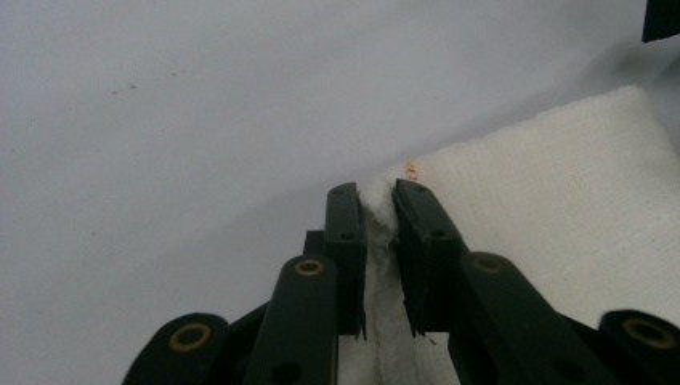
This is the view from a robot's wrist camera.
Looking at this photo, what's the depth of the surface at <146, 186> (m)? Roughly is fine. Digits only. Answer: 0.11
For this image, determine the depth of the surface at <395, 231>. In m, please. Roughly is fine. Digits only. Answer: 0.09
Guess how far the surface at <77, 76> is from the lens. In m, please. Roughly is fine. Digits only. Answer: 0.12
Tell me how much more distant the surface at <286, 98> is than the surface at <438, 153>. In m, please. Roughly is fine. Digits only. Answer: 0.02
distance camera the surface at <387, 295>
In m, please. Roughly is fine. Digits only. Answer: 0.09
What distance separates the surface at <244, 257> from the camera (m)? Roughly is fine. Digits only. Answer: 0.11
